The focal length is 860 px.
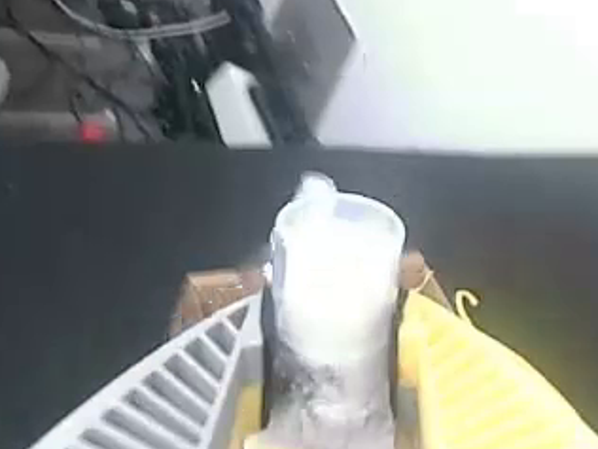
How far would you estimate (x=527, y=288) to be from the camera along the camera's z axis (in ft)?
2.108

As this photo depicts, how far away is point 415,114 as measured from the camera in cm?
124.3

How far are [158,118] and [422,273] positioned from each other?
1.288 metres

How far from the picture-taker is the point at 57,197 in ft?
1.836

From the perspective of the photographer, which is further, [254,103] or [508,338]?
[254,103]

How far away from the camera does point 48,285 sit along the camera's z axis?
51.6 cm

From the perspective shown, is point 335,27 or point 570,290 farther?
point 335,27

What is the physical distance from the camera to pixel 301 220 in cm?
13.1

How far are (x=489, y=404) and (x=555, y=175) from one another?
679mm

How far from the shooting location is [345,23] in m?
1.431

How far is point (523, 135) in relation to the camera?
1.019m

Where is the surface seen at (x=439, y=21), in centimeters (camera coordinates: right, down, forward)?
(19.7, -28.4, 117.5)

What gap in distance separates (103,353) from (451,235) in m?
0.283

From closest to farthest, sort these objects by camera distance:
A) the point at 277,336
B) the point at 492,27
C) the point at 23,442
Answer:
the point at 277,336 < the point at 23,442 < the point at 492,27

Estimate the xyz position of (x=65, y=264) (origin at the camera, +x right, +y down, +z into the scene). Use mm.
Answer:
(-138, 23, 528)

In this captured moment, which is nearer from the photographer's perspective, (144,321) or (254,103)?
(144,321)

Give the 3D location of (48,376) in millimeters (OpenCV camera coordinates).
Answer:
(-132, 79, 478)

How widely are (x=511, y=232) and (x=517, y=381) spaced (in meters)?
0.591

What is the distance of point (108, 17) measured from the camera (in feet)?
6.294

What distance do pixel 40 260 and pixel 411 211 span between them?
276mm

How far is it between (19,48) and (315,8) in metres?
0.652

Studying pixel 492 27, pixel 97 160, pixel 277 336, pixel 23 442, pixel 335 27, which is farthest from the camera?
pixel 335 27

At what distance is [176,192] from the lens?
59.4cm
